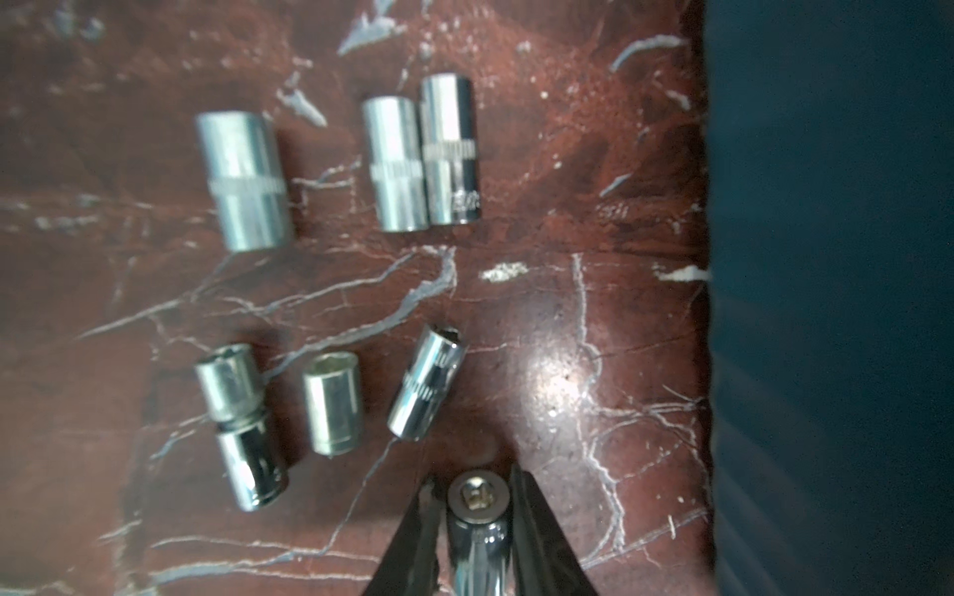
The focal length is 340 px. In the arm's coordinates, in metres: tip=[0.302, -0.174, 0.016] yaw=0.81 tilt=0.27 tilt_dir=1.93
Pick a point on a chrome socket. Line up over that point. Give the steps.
Chrome socket: pixel (473, 500)
Where the gripper would land: (476, 486)
Error right in the picture ~ -0.002 m
Error up in the picture ~ 0.001 m
Picture right, in the arm's axes = (cos(yaw), sin(yaw)) = (cos(0.81), sin(0.81)) = (0.689, 0.724)
Picture up, in the arm's axes = (-sin(yaw), cos(yaw)) = (-0.724, 0.689)
Move = error right * picture right + error up * picture up = -0.002 * (0.689, 0.724) + 0.001 * (-0.724, 0.689) = (-0.002, -0.001) m
New position = tip + move = (0.302, -0.174) + (-0.002, -0.001) = (0.300, -0.175) m
Distance to move = sqrt((-0.002)**2 + (-0.001)**2) = 0.002 m
Already lined up (within 0.02 m)? 0.002 < 0.02, so yes
